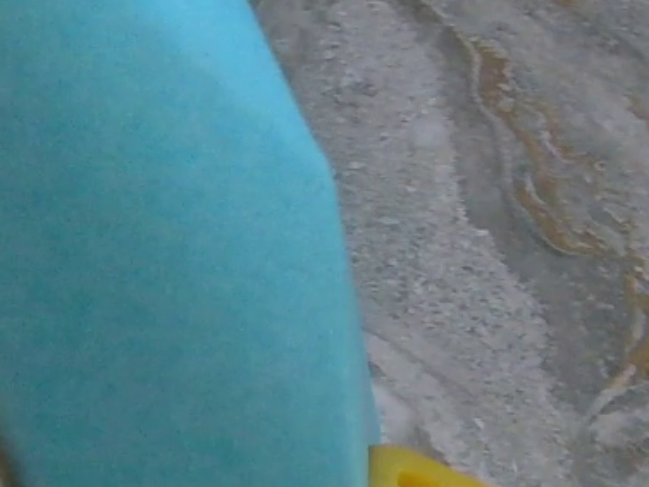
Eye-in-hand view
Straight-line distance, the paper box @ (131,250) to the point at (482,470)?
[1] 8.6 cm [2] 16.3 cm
2

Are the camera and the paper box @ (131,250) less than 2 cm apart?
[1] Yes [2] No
2

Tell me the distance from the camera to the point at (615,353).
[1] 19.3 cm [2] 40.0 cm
1

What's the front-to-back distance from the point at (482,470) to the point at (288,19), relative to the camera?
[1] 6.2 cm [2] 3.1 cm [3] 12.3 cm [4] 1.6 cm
1

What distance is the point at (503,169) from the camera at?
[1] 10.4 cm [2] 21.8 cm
2

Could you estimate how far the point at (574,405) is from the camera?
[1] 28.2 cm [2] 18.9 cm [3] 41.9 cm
2

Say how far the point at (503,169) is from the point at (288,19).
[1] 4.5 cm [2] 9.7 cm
2

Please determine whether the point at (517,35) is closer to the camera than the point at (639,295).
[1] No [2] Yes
1

